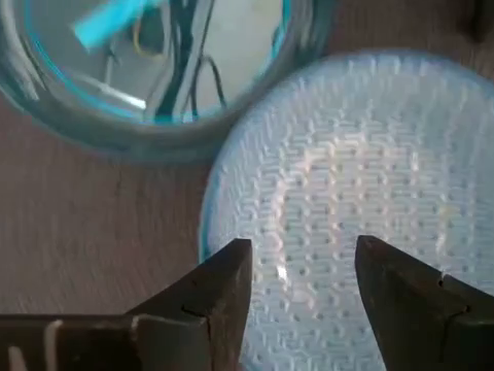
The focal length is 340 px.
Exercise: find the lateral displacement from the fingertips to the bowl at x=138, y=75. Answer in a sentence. The left/right gap between the gripper fingers and the bowl at x=138, y=75 measures 0.073 metres to the left.
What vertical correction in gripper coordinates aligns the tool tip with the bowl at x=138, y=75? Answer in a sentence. For the arm to point straight at the bowl at x=138, y=75, its up/down shift in the gripper frame is 0.050 metres up.
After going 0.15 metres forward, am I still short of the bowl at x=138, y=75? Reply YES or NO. NO.
